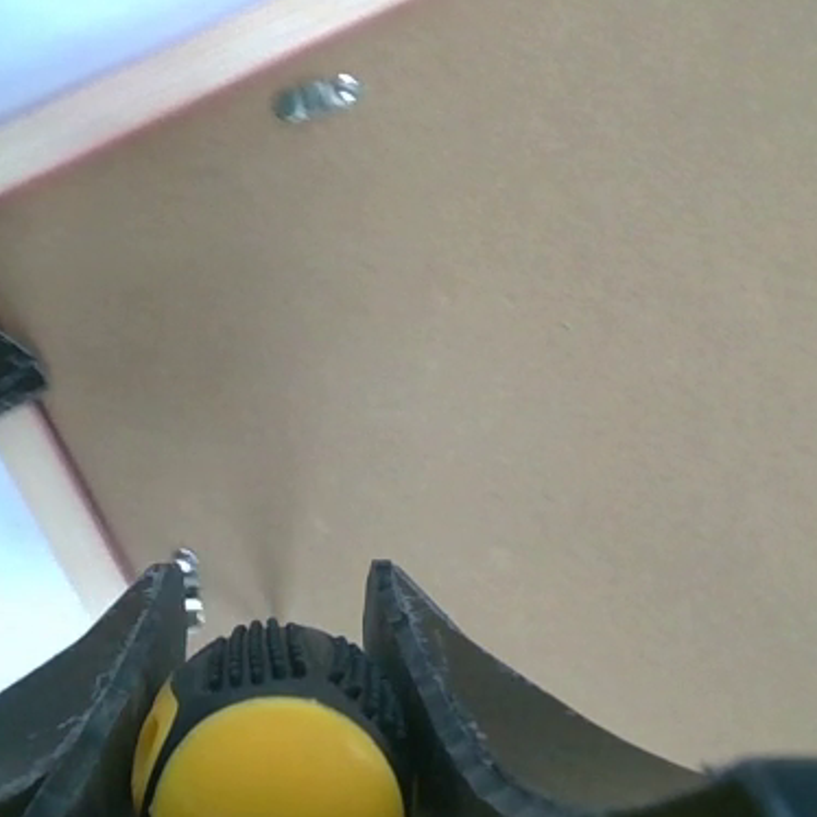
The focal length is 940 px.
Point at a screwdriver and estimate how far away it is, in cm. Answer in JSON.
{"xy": [271, 811], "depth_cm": 8.8}
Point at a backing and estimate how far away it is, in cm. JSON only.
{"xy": [713, 379], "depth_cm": 28.0}
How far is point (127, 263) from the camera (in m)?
0.258
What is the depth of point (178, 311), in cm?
26.1
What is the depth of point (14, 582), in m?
0.282
